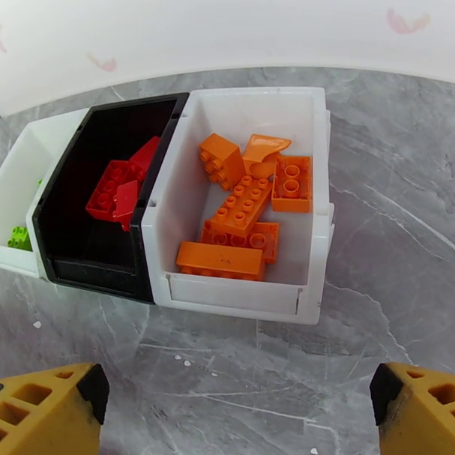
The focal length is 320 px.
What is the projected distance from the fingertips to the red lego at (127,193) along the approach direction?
around 165 millimetres
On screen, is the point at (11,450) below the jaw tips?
yes
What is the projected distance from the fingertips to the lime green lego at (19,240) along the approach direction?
around 202 millimetres
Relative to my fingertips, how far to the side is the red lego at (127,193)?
left: 88 millimetres
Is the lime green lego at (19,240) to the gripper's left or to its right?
left
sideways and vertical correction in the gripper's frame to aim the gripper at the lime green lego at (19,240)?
left: 257 millimetres, down: 65 millimetres
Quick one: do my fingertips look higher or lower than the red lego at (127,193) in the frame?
lower
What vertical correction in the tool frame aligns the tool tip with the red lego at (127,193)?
up: 1 millimetre
